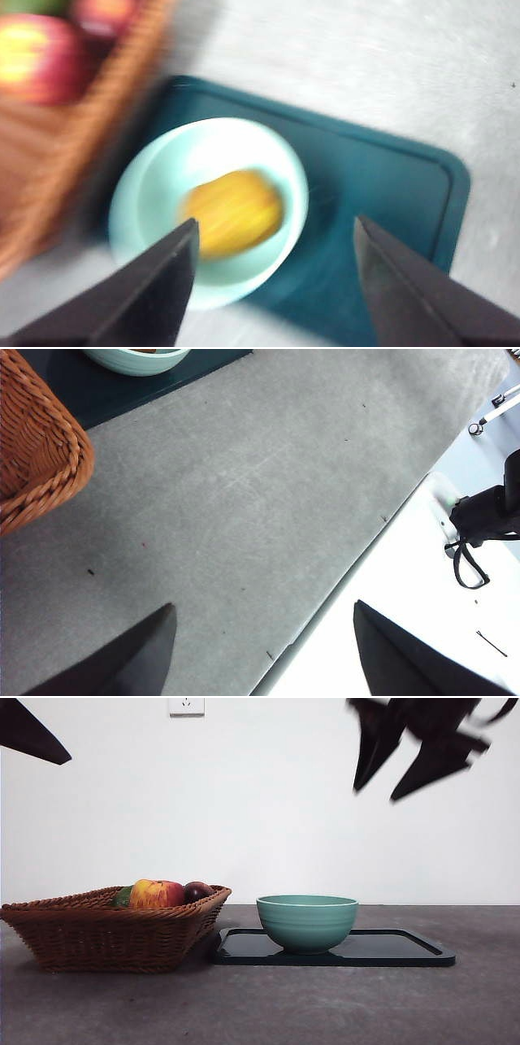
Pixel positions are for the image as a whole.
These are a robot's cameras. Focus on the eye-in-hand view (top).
How much approach distance remains between the fingertips and the golden-brown oval fruit located at 232,212? 5 inches in the pointing direction.
How far is it from the fingertips to the bowl located at 156,188? About 7 inches straight-line.
Which way is the golden-brown oval fruit located at 232,212 from the gripper, left or right? Confirmed: left.
